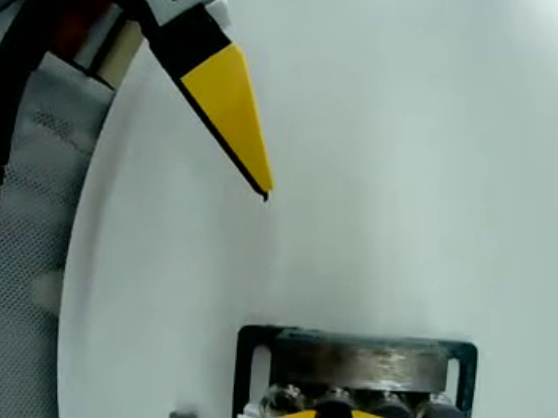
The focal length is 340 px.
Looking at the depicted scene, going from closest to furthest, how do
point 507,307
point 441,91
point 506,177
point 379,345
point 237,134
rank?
point 237,134 < point 379,345 < point 507,307 < point 506,177 < point 441,91

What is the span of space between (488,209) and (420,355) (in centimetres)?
11.3

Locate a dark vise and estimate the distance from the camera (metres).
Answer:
[353, 358], 0.132 metres

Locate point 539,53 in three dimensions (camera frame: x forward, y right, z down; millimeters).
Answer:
(219, 229, -158)

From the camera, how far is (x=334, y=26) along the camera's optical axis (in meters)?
0.258

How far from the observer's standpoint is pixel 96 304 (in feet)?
0.704

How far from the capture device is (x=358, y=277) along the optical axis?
0.186 m

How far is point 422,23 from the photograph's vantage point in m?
0.247

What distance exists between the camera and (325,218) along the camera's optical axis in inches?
7.94

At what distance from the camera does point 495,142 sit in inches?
7.80

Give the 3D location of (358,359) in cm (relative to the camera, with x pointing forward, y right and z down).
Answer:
(13.1, 3.3, 6.4)

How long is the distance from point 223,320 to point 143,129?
6.51 inches

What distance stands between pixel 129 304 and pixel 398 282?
0.176m

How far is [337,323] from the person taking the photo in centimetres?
18.0

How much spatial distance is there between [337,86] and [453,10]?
0.156 meters

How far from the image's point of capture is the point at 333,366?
0.432ft

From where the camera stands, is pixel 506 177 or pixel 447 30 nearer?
pixel 506 177

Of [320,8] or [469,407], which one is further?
[320,8]
